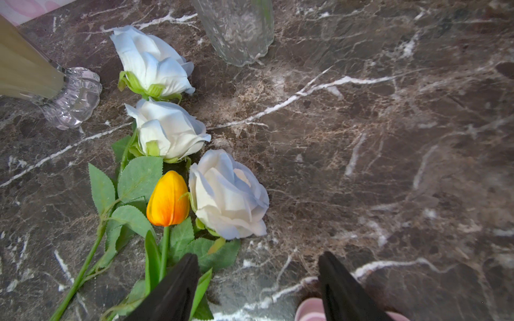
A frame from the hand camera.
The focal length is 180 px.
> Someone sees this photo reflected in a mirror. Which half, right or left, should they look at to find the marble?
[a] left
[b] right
[a]
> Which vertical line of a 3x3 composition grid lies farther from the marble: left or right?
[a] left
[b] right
[a]
